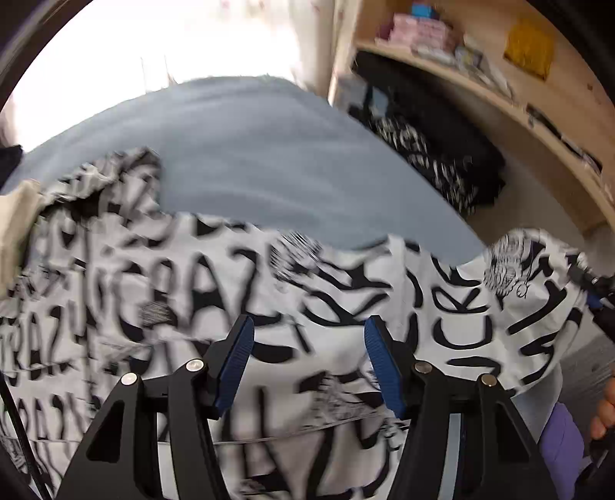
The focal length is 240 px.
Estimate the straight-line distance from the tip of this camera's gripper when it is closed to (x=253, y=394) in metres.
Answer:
0.10

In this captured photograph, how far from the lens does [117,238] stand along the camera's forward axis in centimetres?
22.5

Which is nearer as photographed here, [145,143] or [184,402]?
[184,402]

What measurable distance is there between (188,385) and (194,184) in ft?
1.03

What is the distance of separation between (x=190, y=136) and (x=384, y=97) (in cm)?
78.3

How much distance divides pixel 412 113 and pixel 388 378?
881 millimetres

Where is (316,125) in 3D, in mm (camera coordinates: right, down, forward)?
(22, -305, 473)

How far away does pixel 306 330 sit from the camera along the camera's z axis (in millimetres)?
208

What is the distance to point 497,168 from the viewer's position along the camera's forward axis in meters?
0.57

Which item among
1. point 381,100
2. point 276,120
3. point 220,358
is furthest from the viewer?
point 381,100

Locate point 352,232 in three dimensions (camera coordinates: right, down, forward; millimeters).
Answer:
(60, -37, 302)

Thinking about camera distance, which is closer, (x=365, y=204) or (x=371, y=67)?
(x=365, y=204)

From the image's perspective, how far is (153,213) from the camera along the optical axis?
0.845ft

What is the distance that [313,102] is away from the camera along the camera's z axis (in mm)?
567

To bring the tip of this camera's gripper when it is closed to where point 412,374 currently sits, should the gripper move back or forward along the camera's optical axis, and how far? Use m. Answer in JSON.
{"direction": "back", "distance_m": 0.061}

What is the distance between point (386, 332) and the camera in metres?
0.10

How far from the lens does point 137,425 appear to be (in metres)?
0.04

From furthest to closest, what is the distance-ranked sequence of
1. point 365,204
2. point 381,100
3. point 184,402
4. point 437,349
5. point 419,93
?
point 381,100 → point 419,93 → point 365,204 → point 437,349 → point 184,402

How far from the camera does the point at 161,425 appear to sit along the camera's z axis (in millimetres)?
130

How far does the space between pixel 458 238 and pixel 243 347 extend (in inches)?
15.28

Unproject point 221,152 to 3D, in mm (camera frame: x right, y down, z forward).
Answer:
(-147, -188, 361)

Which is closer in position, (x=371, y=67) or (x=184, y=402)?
(x=184, y=402)

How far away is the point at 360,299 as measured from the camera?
22.9cm

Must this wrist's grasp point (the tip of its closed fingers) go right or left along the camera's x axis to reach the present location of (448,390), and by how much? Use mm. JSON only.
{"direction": "right", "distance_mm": 47}

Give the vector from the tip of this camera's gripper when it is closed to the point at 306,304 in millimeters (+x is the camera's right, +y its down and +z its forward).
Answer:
(1, 7, 95)

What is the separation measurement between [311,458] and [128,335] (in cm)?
19.8

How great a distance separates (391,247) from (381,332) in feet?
0.56
